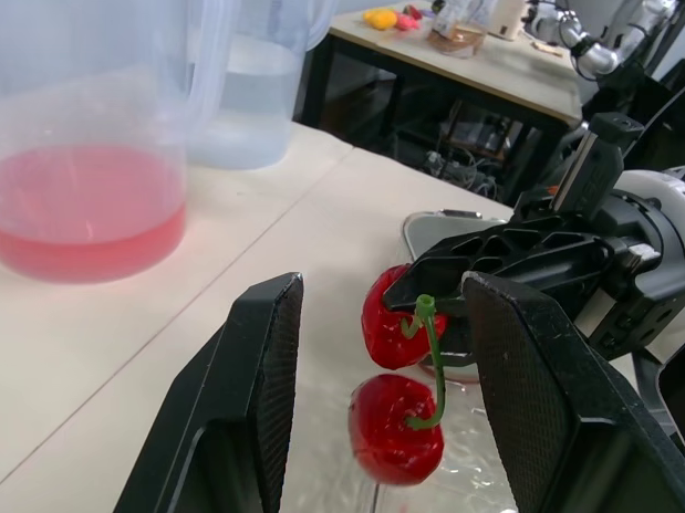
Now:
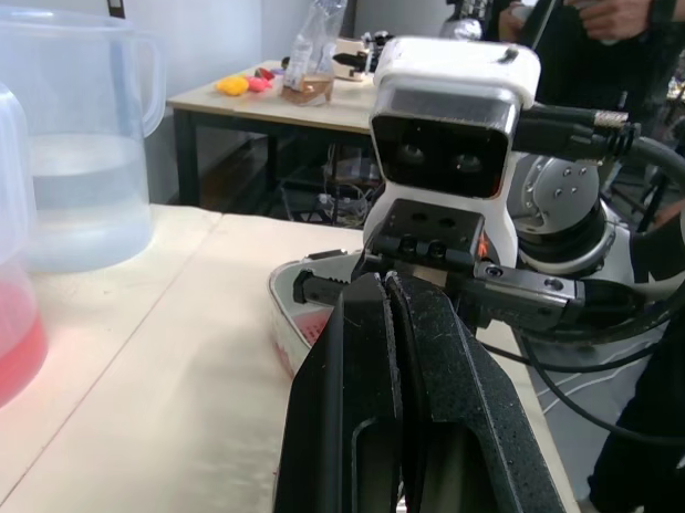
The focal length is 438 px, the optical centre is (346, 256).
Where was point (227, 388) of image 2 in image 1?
[336, 315]
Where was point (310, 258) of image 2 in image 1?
[444, 213]
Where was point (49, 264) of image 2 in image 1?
[194, 155]
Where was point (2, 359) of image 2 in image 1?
[153, 230]
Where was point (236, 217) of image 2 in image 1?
[366, 153]
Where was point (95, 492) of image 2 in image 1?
hidden
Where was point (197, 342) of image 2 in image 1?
[314, 263]
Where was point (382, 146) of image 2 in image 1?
moved
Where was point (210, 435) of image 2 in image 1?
[316, 353]
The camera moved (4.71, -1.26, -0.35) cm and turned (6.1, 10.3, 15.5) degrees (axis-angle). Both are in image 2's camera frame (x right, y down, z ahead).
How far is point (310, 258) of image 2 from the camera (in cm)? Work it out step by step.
In image 1: (444, 213)
Lens distortion: small
Without the rotation = (444, 213) rotated by (-6.1, -10.3, -15.5) degrees = (356, 246)
Disparity in x = 356 - 310 = 46 px
Pixels from centre = 356 - 346 = 10 px
Depth = (focal length · move right - pixels from centre · move ahead) / disparity = (438 · 4.71 - 10 · (-0.35)) / 46 = (2062.98 - (-3.5)) / 46 = 2066.48 / 46 = 44.9 cm
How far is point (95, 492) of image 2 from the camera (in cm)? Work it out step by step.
In image 1: hidden, so can't triangulate
Depth by eye ≈ 29.3 cm
